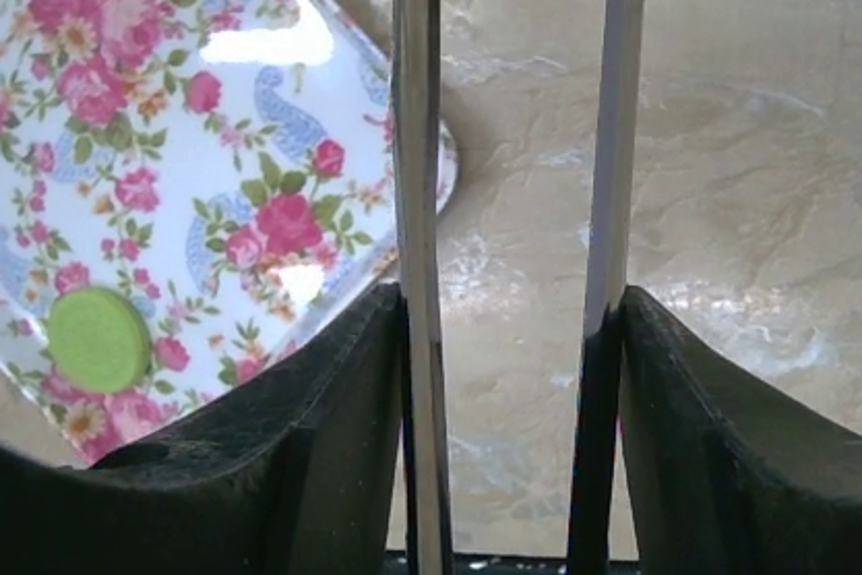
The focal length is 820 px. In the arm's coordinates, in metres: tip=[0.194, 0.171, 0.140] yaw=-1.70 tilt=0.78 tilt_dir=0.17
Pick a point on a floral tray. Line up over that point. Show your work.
Floral tray: at (104, 89)
Spot straight below the gripper: (620, 210)
Gap right in the picture ≈ -0.195 m
Gap up in the picture ≈ 0.039 m
Picture right, in the arm's axes = (cos(yaw), sin(yaw)) = (cos(-1.70), sin(-1.70)) = (-0.129, -0.992)
Picture up, in the arm's axes = (-sin(yaw), cos(yaw)) = (0.992, -0.129)
Move = gap right × picture right + gap up × picture up = -0.195 × (-0.129, -0.992) + 0.039 × (0.992, -0.129) = (0.064, 0.188) m
Target = tip + move = (0.194, 0.171) + (0.064, 0.188) = (0.258, 0.359) m
Distance to move = √(0.064² + 0.188²) = 0.199 m
Lined up before the move (within 0.02 m)? 0.199 ≥ 0.02, so no
